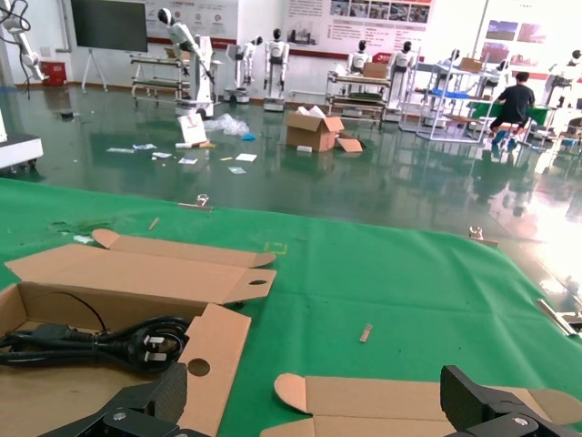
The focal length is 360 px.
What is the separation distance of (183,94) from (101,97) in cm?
136.7

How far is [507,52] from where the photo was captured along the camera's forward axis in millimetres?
5002

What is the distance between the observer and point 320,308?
0.486 metres

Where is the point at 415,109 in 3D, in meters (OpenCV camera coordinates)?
(1.877, -1.707, 5.452)

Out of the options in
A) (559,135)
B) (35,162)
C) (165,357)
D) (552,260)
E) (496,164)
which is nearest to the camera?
(165,357)

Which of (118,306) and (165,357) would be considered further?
(118,306)

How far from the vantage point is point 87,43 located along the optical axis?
554.6 centimetres

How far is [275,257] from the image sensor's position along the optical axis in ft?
1.966

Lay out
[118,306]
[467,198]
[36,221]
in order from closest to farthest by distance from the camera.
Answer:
[118,306]
[36,221]
[467,198]

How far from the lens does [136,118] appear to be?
4870 mm

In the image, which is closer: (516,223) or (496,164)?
(516,223)

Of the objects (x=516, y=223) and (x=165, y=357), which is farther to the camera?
(x=516, y=223)

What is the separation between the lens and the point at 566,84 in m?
4.757

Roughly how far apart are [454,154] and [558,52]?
2159mm

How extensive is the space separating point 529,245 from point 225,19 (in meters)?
5.257

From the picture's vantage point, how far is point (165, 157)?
3.645 m

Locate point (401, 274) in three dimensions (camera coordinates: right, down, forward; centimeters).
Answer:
(17.8, 8.8, 58.3)

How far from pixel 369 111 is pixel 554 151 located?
2.725m

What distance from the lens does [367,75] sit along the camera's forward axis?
17.572 feet

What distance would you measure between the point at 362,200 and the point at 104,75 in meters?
5.094

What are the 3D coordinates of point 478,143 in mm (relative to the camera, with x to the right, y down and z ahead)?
(2695, -1124, 5131)

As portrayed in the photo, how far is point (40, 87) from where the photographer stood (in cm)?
583.9

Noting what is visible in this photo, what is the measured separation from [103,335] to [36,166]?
11.396 feet
